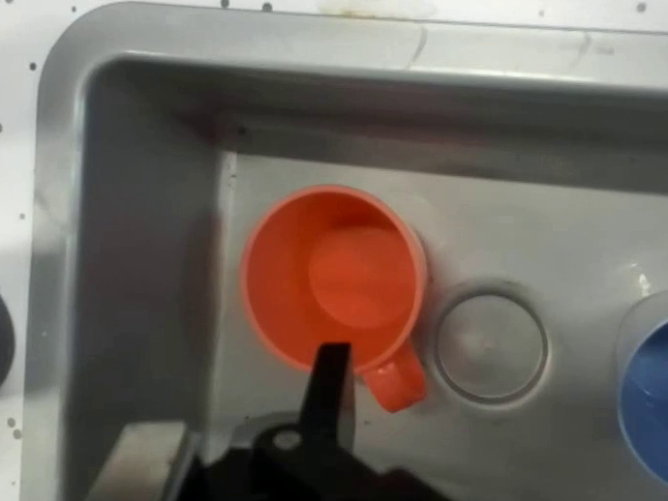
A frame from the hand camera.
Drawing a vertical line through the round drain, how many of the orange cup and the round drain lie strictly to its left in the picture: one or none? One
Interpolating halfway from the round drain toward the orange cup, is the new point to the right or left of where you started? Left
